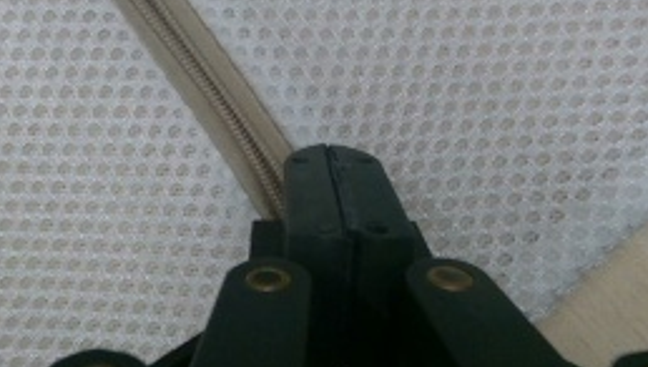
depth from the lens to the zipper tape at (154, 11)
Around 117 millimetres
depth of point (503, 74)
Around 115 millimetres
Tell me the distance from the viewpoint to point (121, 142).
Around 114 millimetres
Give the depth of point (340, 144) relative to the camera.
Around 112 millimetres
